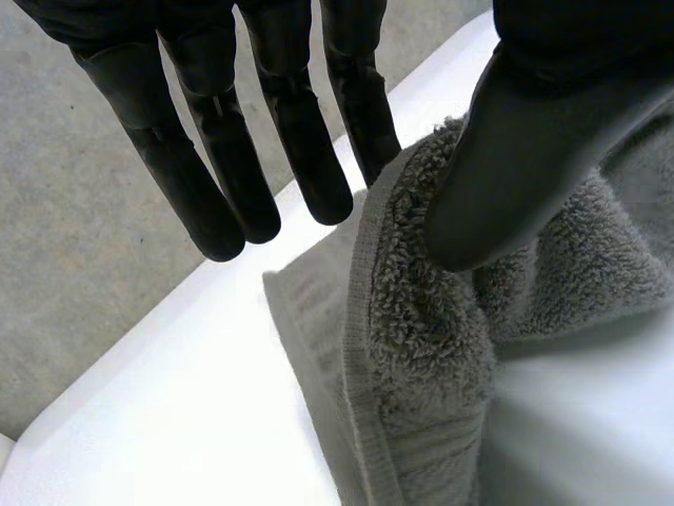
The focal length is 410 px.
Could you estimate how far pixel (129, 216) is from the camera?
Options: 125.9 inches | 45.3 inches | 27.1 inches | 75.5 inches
27.1 inches
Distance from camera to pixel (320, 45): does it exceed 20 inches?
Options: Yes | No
Yes
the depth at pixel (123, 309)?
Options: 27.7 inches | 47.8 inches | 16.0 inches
27.7 inches
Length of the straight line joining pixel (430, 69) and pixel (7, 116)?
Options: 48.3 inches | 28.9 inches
28.9 inches
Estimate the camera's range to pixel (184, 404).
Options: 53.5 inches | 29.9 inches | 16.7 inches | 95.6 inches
16.7 inches
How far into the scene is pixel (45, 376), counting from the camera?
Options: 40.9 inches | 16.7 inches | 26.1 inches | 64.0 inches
26.1 inches
